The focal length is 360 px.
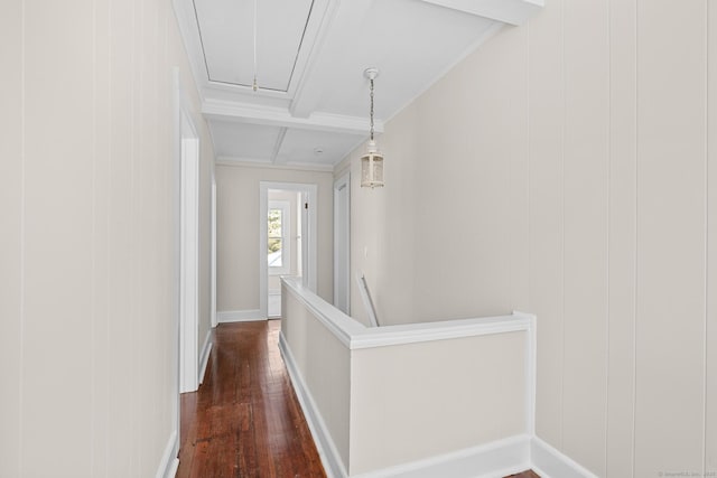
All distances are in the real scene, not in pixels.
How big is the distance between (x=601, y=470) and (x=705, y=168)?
48.7 inches

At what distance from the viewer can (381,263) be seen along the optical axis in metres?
3.72

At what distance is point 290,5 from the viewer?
1902 mm

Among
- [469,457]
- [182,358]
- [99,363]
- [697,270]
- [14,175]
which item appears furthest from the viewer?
[182,358]

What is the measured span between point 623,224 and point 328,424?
161 centimetres

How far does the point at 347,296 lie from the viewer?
196 inches

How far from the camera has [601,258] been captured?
4.91 ft

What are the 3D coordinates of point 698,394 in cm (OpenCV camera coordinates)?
(113, 52, 121)

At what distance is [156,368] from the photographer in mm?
1559

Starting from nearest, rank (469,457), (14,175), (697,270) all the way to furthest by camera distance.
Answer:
(14,175)
(697,270)
(469,457)

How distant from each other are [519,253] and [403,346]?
81cm

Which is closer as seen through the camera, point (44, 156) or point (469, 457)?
point (44, 156)

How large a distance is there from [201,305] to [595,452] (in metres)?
2.89

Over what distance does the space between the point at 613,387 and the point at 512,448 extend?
597 millimetres

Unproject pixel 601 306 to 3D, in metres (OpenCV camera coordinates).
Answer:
(1.00, 0.28, 1.50)

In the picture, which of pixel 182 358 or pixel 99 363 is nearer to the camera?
pixel 99 363

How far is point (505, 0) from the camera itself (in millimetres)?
1729

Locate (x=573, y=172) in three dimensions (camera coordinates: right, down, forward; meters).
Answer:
(0.95, -0.29, 1.61)

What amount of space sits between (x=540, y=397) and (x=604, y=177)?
3.56 feet

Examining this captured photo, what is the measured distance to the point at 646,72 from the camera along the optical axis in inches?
52.5

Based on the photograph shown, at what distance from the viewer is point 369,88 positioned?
9.55 feet

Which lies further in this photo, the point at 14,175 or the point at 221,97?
the point at 221,97

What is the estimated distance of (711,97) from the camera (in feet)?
3.81
